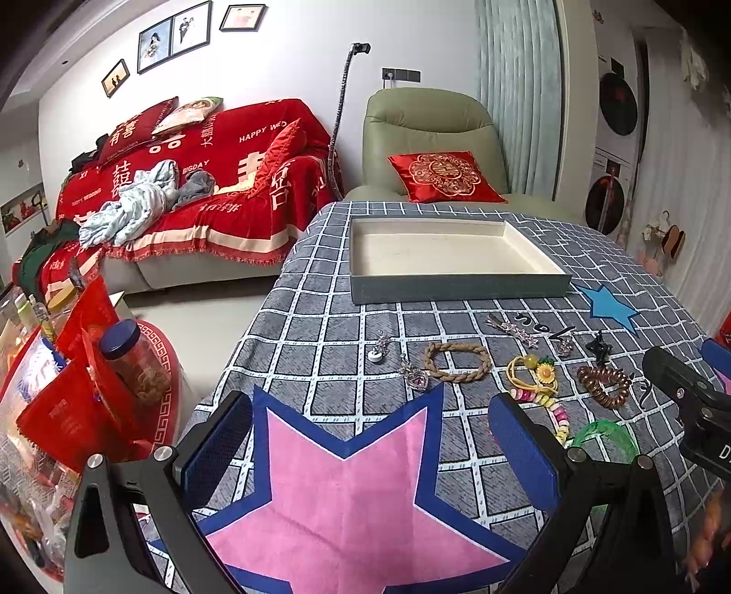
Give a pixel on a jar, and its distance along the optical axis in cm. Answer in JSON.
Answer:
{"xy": [133, 361], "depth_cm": 38.5}

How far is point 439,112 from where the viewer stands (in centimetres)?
118.7

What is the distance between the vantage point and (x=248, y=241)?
1033mm

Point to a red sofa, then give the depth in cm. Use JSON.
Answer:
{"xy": [209, 219], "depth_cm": 100.2}

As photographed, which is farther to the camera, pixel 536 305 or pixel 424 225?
pixel 424 225

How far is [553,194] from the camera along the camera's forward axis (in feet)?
3.838

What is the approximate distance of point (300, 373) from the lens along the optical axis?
0.780 feet

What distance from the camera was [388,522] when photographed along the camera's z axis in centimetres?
13.5

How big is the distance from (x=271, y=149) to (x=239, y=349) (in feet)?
3.744

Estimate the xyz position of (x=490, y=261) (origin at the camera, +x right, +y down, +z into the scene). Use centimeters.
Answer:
(18.4, -7.8, 39.4)

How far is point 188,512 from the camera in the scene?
4.3 centimetres

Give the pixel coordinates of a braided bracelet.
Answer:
(456, 362)

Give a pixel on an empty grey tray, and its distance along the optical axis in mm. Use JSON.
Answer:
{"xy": [456, 290], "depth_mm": 307}

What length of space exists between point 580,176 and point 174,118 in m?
2.421

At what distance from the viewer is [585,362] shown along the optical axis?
22.6 cm

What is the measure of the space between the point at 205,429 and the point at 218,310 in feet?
4.418

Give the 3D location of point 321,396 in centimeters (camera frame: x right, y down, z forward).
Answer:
(-3.8, 6.7, 21.5)

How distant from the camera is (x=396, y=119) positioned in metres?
1.205

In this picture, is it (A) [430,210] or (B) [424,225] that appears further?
(A) [430,210]

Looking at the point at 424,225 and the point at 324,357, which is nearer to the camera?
the point at 324,357

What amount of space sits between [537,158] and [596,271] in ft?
3.550
